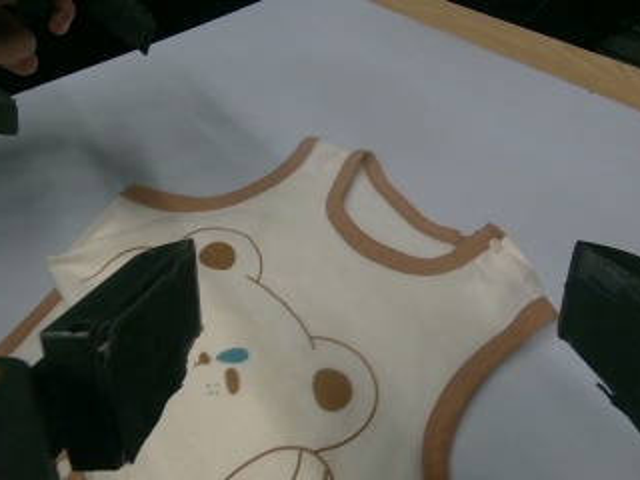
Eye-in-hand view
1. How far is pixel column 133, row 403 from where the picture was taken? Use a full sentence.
From the lens, pixel column 133, row 403 is about 6.7cm away.
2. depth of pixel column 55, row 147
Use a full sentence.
The camera is separated from pixel column 55, row 147 by 39.2cm.
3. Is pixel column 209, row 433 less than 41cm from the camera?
yes
